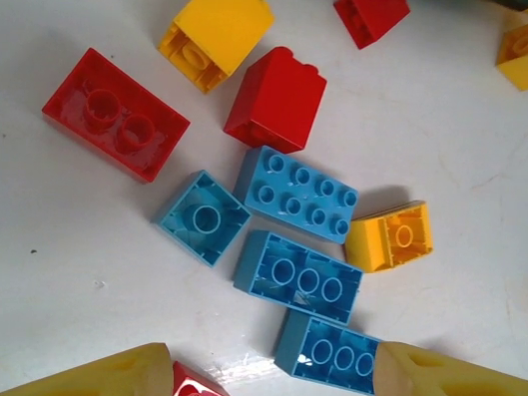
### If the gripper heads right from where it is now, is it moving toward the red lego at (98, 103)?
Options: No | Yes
No

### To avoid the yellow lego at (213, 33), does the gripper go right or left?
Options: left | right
right

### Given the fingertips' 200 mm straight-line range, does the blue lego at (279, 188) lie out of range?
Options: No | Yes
No

